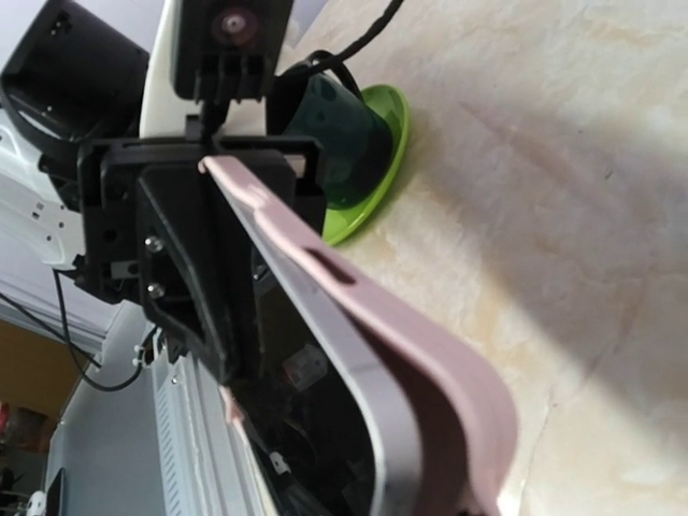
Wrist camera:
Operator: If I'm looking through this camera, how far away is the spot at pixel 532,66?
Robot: About 326 millimetres
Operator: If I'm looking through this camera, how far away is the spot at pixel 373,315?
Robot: About 97 millimetres
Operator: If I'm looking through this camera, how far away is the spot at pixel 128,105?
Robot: About 247 millimetres
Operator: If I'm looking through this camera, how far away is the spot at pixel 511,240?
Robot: About 286 millimetres
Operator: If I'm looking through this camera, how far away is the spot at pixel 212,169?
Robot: About 174 millimetres
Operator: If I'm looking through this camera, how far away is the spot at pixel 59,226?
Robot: About 506 millimetres
